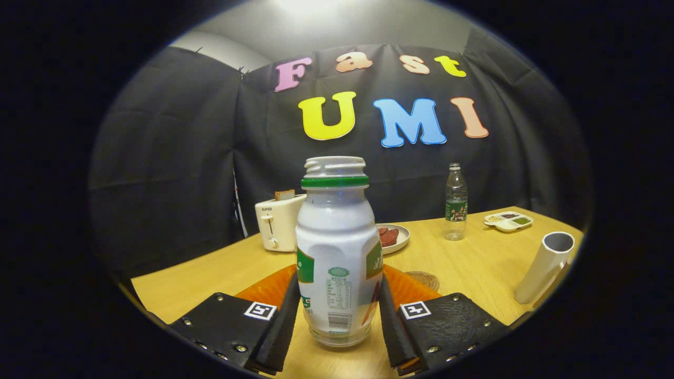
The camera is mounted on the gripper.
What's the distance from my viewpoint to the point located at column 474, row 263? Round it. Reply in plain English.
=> The point located at column 474, row 263 lies at roughly 25 centimetres from the camera.
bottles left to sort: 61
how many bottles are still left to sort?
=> 61 bottles
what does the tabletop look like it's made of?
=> it looks like light-colored wood.
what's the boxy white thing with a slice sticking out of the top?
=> a toaster
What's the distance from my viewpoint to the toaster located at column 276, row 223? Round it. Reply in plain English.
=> The range from the camera to the toaster located at column 276, row 223 is 41 centimetres.
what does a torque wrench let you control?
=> it lets you control how tightly a bolt or nut gets turned.
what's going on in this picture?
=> a gripper is holding an open white bottle over a table with a few kitchen things on it, in front of a black curtain with colorful letters.
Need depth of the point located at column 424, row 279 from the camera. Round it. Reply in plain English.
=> The point located at column 424, row 279 appears at a camera distance of 22 centimetres.
